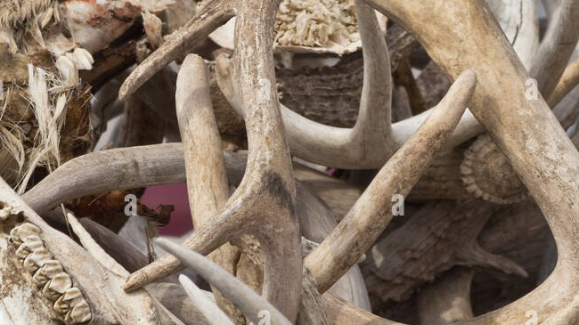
**Question:** how far is it the surface at (53, 135) to the row of teeth @ (50, 275)
(in centimetres)
**Answer:** 17 cm

**Question:** Tell me if the surface at (53, 135) is nearer to the camera than 60 cm.
**Answer:** No

**Question:** Work out how far the row of teeth @ (50, 275) is from the camera's viewpoint. (in centimetres)
**Answer:** 112 cm

**Question:** Along the viewing direction, how far away is the surface at (52, 200), in centimetres?
**Answer:** 123 cm

**Question:** what depth is the surface at (303, 13) at
(in centimetres)
**Answer:** 145 cm

**Question:** I need the actual distance from the surface at (303, 13) to the surface at (52, 200), not the on-screen one. (in centimetres)
**Answer:** 30 cm

